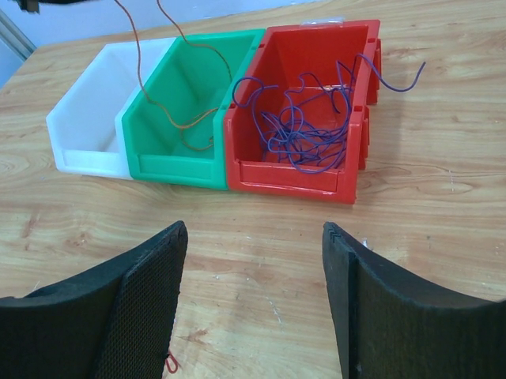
Question: If the camera pans left, will the white plastic bin @ 86,141 drift toward the middle of the frame? Return JSON.
Answer: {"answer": "yes"}

Question: Would the white plastic bin @ 86,141 be right of centre in a horizontally flipped copy of this image? Return JSON.
Answer: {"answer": "yes"}

